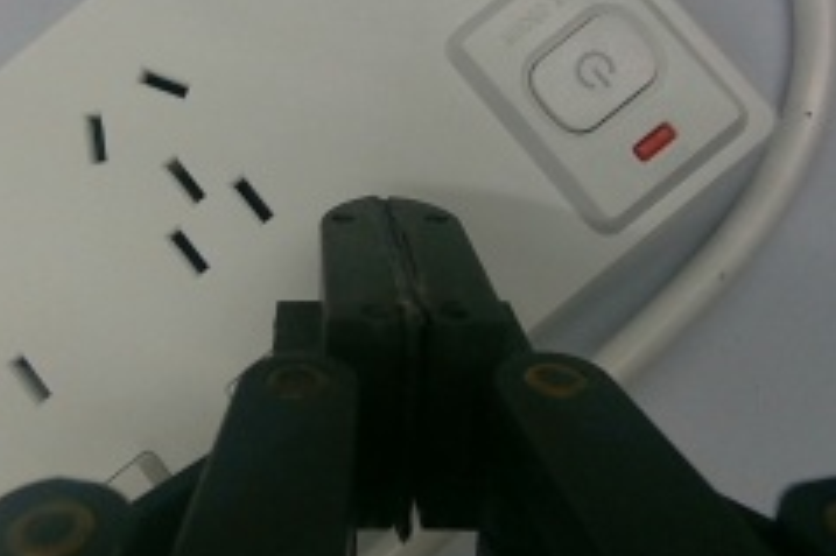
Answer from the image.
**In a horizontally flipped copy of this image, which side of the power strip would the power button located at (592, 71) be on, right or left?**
left

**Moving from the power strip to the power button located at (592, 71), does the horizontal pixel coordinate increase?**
yes

